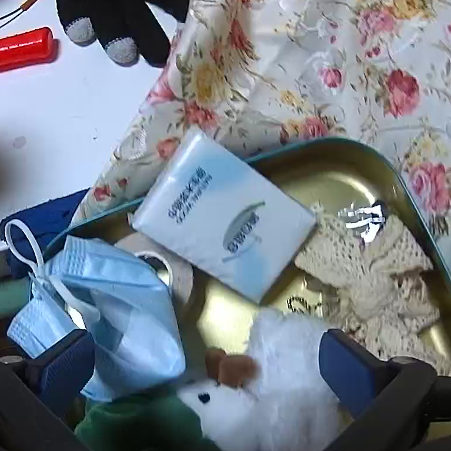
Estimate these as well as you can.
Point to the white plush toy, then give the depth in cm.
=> (275,392), 16.0 cm
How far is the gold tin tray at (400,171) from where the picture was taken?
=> ~22.1 cm.
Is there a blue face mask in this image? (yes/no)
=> Yes.
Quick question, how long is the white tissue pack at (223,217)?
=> ~7.2 cm.
